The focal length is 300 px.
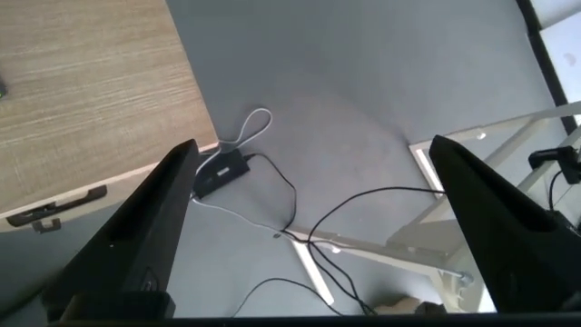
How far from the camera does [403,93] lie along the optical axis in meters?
1.44

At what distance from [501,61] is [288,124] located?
143.8cm

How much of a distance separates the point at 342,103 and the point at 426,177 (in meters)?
0.57

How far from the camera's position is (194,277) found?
3.380 ft

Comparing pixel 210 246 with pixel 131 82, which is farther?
pixel 210 246

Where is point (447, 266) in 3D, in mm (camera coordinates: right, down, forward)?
(233, 154, 436)

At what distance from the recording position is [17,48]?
29.6 centimetres

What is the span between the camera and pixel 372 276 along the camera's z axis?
1.29m

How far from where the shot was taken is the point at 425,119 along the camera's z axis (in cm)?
148.5

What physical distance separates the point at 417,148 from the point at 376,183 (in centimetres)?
28.2

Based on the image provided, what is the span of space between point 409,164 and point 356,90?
452mm

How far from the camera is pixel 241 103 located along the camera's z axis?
1.13 meters

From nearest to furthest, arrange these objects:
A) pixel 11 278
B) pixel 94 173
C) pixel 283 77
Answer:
pixel 94 173 → pixel 11 278 → pixel 283 77

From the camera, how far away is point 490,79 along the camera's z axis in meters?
1.69

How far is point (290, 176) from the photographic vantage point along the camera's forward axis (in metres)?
1.19

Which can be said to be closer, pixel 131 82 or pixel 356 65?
pixel 131 82

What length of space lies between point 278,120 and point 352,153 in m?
0.37

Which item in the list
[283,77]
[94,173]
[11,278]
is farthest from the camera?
[283,77]

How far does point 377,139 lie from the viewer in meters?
1.36

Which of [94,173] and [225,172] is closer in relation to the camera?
[94,173]

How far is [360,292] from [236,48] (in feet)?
3.70

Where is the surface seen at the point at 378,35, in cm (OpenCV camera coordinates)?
(41.8, -60.5, 139.6)

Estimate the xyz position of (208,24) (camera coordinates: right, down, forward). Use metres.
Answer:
(-0.307, -0.524, 1.106)
